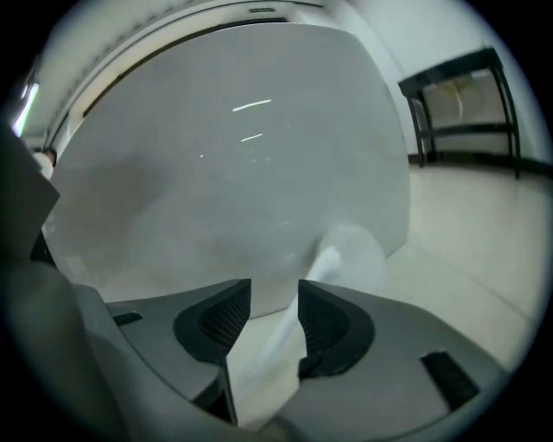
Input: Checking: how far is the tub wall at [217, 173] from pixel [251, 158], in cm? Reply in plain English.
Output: The estimated distance from pixel [251, 158] to the tub wall at [217, 173] is 5.1 cm.
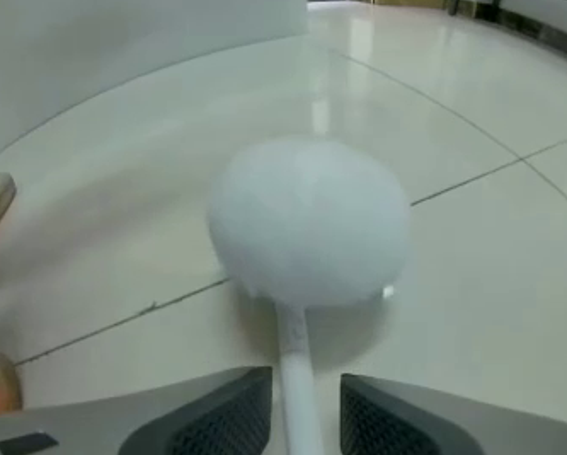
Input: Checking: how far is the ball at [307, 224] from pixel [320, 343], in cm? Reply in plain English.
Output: The estimated distance from pixel [320, 343] to the ball at [307, 224] is 7.2 cm.
